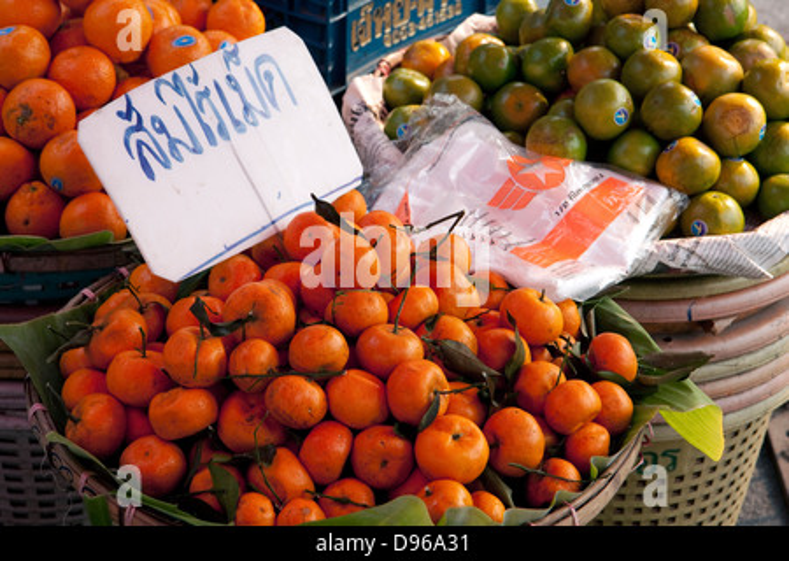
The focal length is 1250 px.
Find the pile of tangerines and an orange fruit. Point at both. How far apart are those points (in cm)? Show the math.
Pile of tangerines: pixel (344, 379), depth ≈ 95.4 cm
Orange fruit: pixel (514, 440), depth ≈ 94.7 cm
Gap in the image plane ≈ 13.7 cm
Depth gap = 95.4 - 94.7 = 0.7 cm
Straight-line distance = sqrt(gap in the image plane^2 + depth gap^2) = sqrt(13.7^2 + 0.7^2) = 13.7 cm
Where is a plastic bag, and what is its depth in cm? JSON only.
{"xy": [523, 202], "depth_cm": 126.4}
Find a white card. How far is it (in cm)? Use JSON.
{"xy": [220, 151], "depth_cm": 110.5}
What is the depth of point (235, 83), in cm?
111.4
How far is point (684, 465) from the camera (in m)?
1.292
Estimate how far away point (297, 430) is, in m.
0.968
